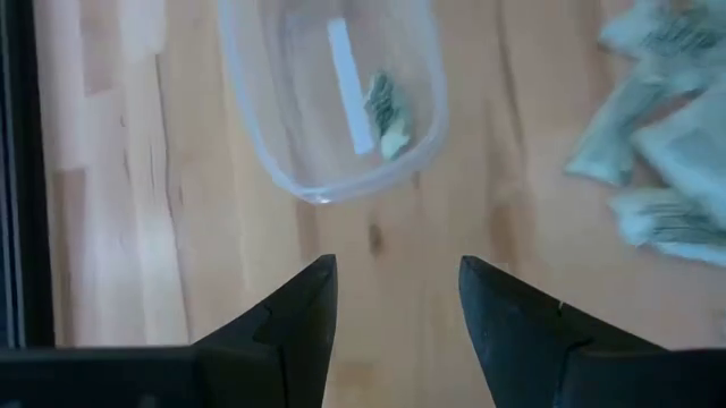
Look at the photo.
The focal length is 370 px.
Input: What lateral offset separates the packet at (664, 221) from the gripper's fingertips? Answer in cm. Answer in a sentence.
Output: In the left-right direction, the packet at (664, 221) is displaced from the claw by 11.8 centimeters right.
